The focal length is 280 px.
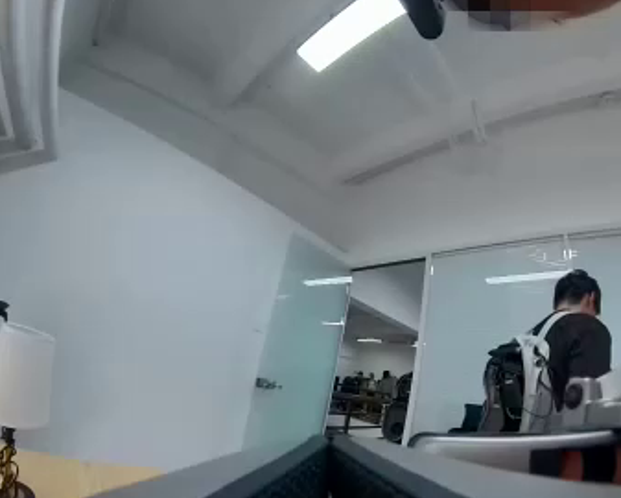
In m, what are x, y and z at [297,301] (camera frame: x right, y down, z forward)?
(-0.114, 0.456, 2.389)

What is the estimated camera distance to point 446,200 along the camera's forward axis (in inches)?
93.89

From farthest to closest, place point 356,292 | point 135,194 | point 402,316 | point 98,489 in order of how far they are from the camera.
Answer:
point 402,316 → point 356,292 → point 135,194 → point 98,489

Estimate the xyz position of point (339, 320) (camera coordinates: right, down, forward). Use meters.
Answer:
(0.293, 0.698, 2.665)

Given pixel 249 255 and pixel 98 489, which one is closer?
pixel 98 489

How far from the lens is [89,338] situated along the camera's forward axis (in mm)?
1343

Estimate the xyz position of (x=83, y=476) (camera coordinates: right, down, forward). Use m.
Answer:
(-0.624, 0.571, 0.463)

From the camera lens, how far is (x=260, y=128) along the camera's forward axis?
2.637 meters

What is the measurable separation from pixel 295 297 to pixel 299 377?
2.289 ft

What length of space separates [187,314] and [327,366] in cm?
137.6

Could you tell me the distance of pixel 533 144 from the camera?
6.394ft

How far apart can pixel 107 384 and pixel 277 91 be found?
103.81 inches

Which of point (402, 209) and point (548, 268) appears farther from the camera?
point (402, 209)

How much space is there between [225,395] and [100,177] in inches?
67.81

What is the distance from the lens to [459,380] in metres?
1.642

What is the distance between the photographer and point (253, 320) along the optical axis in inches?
81.67

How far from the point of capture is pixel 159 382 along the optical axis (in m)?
1.529

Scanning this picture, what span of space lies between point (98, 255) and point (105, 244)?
0.273 ft

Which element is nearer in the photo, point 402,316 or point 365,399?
point 365,399

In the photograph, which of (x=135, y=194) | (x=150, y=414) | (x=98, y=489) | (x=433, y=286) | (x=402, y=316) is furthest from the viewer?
(x=402, y=316)

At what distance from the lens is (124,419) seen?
1323 millimetres

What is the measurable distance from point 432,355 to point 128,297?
2.150 metres

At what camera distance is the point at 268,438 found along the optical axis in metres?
1.885
